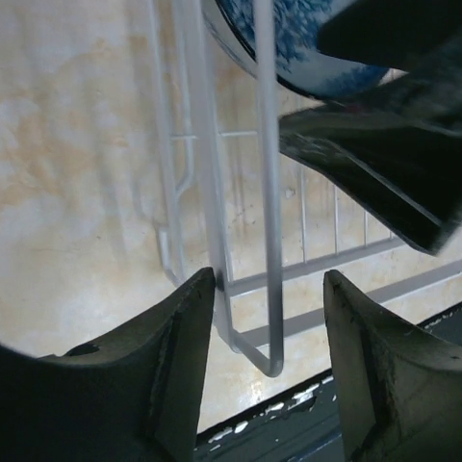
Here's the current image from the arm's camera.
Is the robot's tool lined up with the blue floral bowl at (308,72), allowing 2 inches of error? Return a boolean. true
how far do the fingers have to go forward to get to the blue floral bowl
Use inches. 4.0 inches
